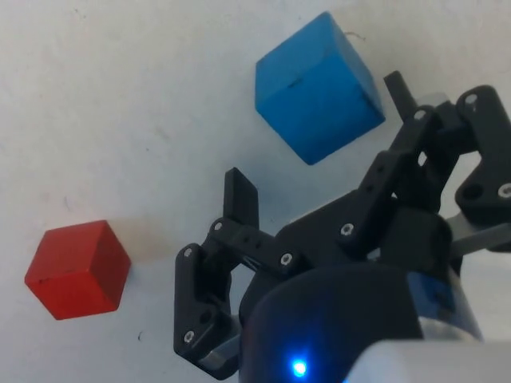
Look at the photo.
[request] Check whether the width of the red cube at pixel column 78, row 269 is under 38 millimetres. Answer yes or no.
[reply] No.
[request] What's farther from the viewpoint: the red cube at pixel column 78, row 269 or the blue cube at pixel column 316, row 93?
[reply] The red cube.
